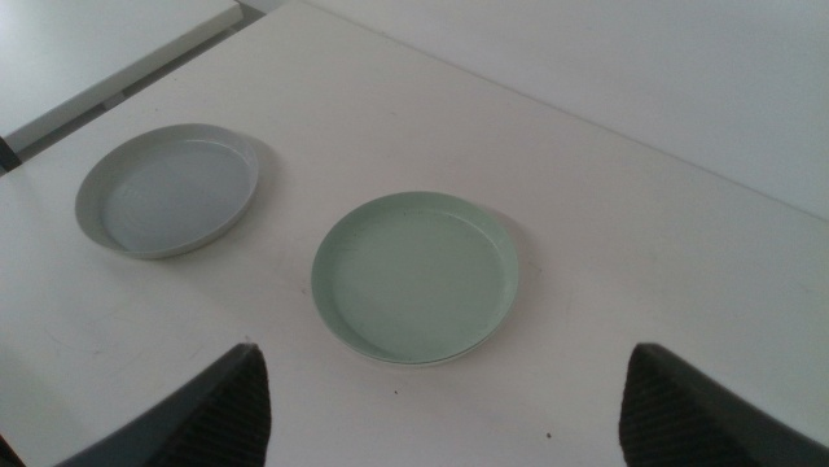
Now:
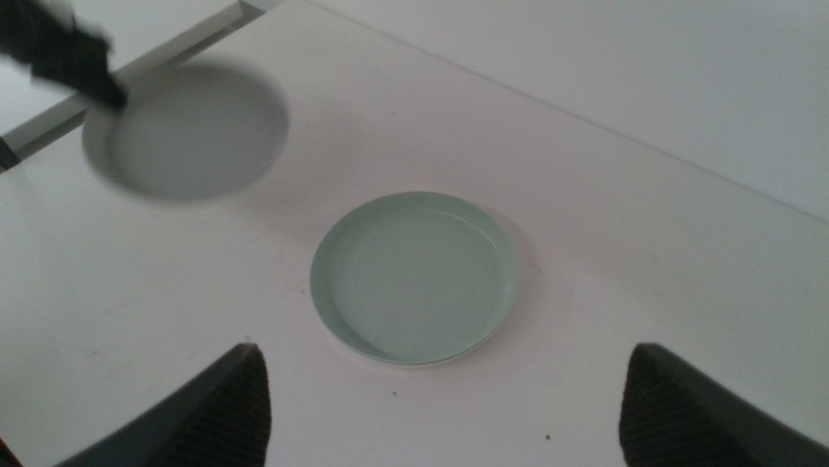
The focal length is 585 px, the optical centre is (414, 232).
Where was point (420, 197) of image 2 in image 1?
[420, 197]
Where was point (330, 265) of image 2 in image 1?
[331, 265]
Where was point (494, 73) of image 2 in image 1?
[494, 73]
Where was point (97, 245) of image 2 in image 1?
[99, 246]
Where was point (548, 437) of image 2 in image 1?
[549, 436]
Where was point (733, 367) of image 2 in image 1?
[734, 366]
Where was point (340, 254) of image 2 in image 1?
[340, 254]
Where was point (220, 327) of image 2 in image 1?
[222, 327]
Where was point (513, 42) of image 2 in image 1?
[513, 42]
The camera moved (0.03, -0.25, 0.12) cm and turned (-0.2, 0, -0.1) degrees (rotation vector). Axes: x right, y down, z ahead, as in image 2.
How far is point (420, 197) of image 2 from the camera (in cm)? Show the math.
Match in image 1: (420, 197)
Lens distortion: small
Without the rotation = (420, 197) rotated by (0.2, 0, 0.1) degrees = (420, 195)
Disparity in y = 195 - 197 = -2 px, too small to triangulate
Depth by eye ~ 58.2 cm
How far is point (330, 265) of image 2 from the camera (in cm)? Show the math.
Match in image 1: (331, 265)
Lens distortion: small
Without the rotation = (331, 265) rotated by (0.2, 0, 0.1) degrees = (331, 263)
Disparity in y = 263 - 265 = -2 px, too small to triangulate
Depth by eye ~ 54.8 cm
